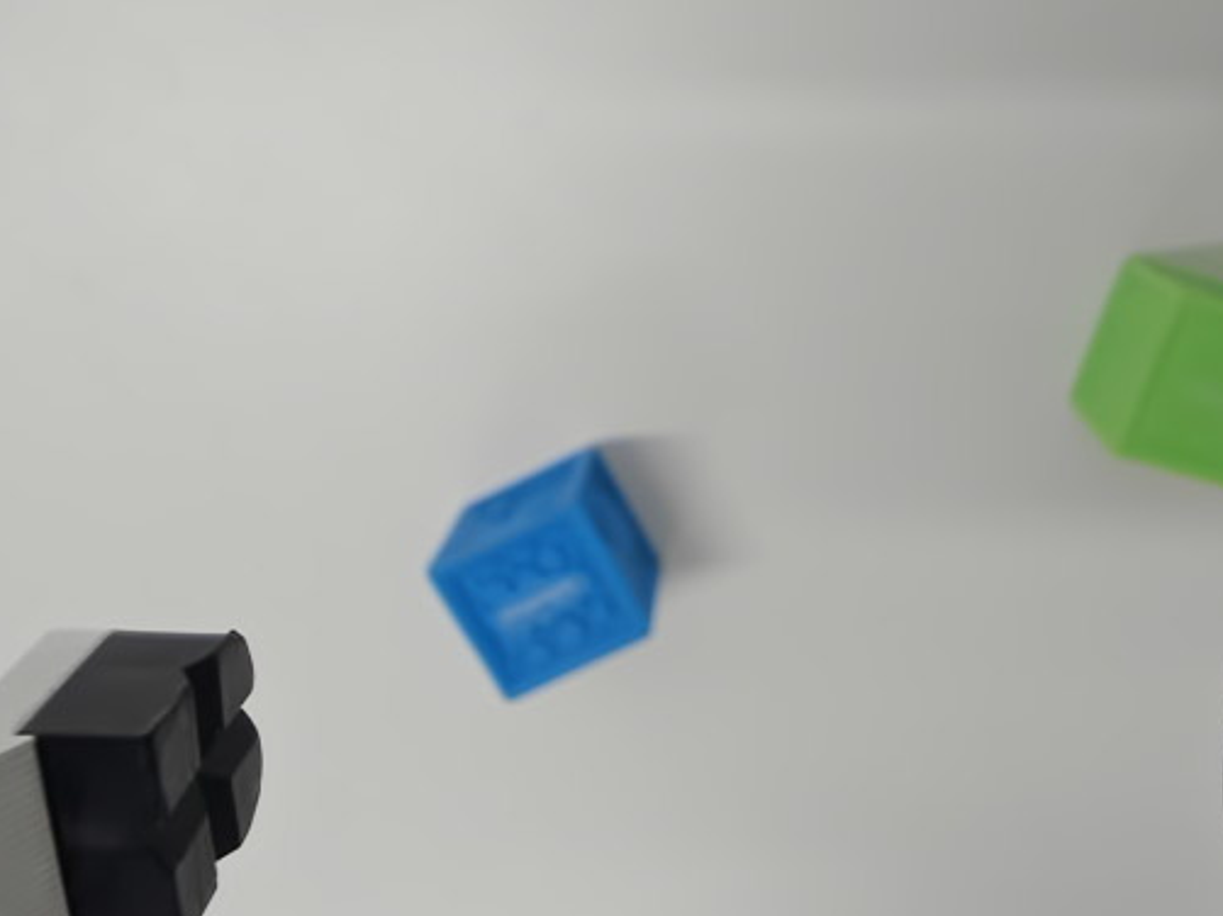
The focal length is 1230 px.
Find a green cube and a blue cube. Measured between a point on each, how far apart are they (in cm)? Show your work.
Green cube: at (1204, 373), depth ≈ 37.5 cm
Blue cube: at (549, 568), depth ≈ 39.3 cm
Gap across the image ≈ 21.1 cm
Depth gap = 39.3 − 37.5 = 1.8 cm
Straight-line distance = √(gap across the image² + depth gap²) = √(21.1² + 1.8²) = 21.2 cm
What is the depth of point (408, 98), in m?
0.406
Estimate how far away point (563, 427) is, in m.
0.435
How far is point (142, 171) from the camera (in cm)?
41.1
